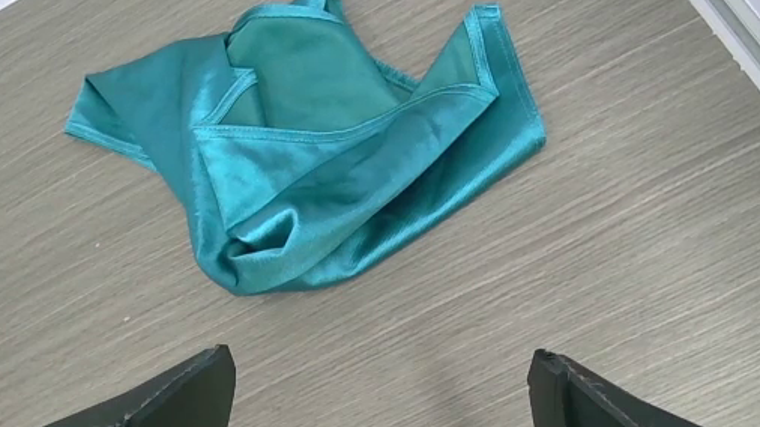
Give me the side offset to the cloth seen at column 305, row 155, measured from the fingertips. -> left 5.4 centimeters
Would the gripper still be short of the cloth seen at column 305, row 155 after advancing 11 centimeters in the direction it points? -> yes
